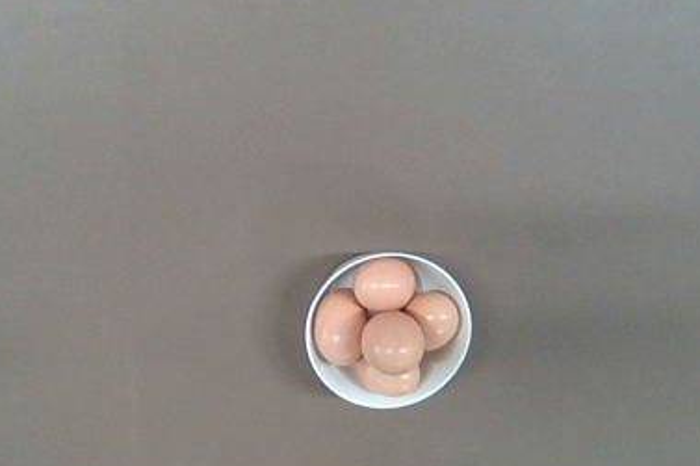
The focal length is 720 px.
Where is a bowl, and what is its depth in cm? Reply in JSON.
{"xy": [439, 368], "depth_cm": 52.6}
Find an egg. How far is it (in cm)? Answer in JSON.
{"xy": [392, 336], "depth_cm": 49.7}
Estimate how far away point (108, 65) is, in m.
0.508
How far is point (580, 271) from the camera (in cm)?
54.6
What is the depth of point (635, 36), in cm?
50.2
